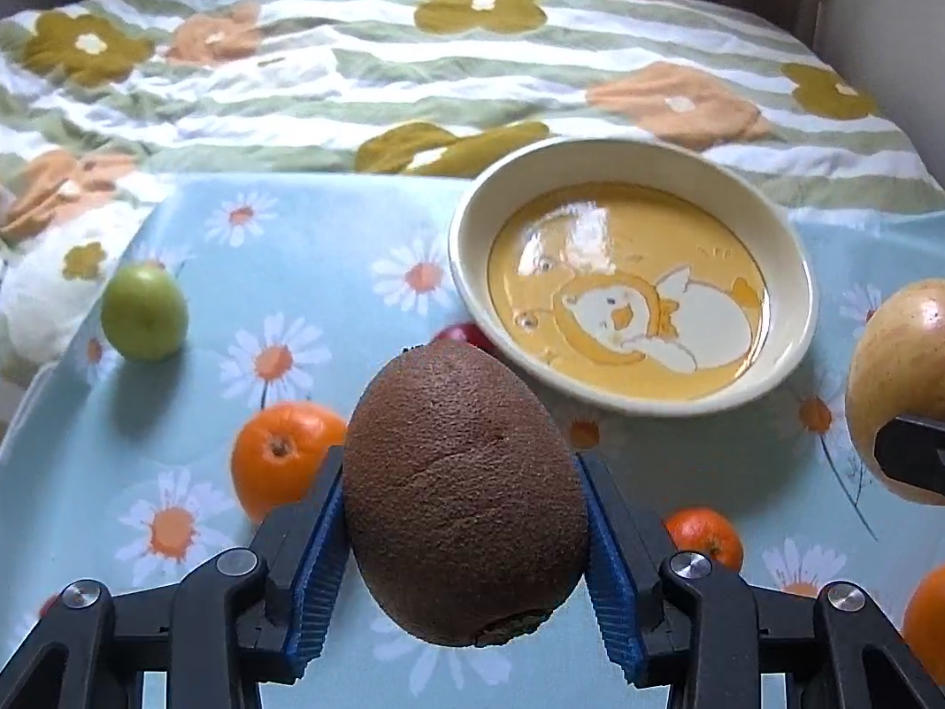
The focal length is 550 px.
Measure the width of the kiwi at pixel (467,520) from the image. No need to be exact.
It measures about 0.04 metres.

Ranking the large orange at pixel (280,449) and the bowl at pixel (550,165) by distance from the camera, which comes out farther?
It's the bowl.

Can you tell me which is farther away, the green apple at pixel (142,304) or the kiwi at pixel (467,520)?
The green apple, I'd say.

